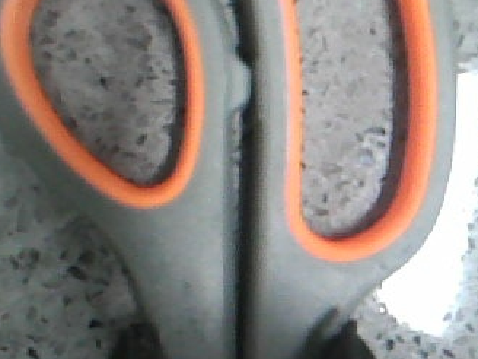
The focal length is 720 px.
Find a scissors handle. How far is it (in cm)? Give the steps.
Pixel: (309, 279)
Edges: (254, 171), (449, 165)
Size in pixels = √((449 - 254)² + (171 - 165)²) = 195 px
Actual size ≈ 3.3 cm
Depth = focal length × actual size / size in pixels = 720 × 3.3 / 195 = 12.2 cm
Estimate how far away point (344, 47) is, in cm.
12.6
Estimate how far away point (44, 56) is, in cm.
12.5
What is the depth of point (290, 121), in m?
0.12
